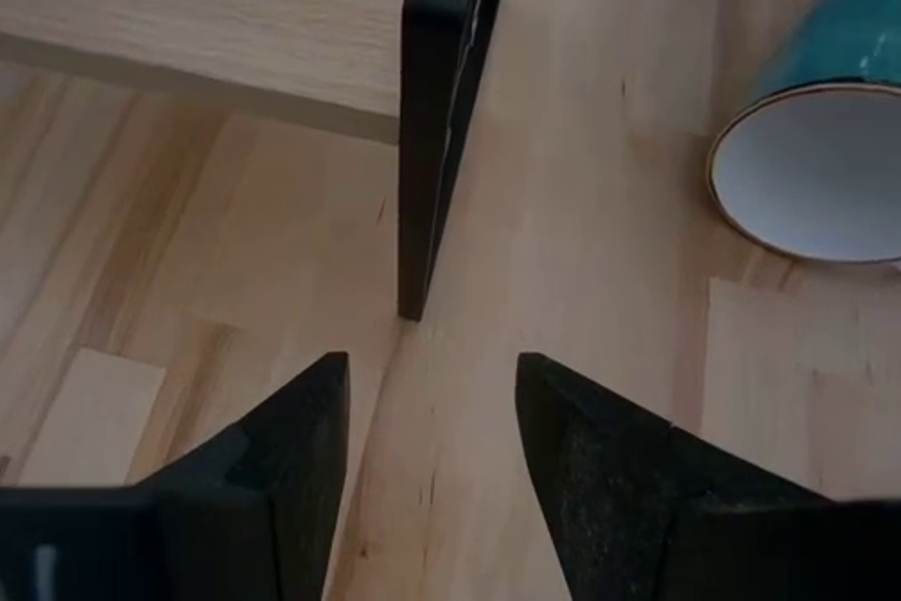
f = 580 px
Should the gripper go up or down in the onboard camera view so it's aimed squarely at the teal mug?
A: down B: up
B
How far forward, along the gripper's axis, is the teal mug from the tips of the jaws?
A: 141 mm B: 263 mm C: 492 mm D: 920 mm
A
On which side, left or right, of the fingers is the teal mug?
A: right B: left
A
